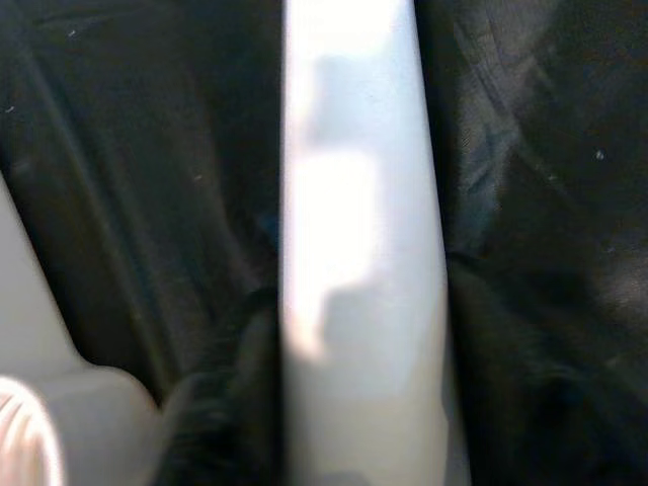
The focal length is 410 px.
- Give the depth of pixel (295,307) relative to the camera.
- ~8 centimeters
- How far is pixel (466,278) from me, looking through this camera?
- ~8 centimeters
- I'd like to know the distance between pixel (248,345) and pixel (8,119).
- ~12 centimeters
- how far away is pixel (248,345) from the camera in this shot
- ~7 centimeters
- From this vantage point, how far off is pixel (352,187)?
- ~8 centimeters
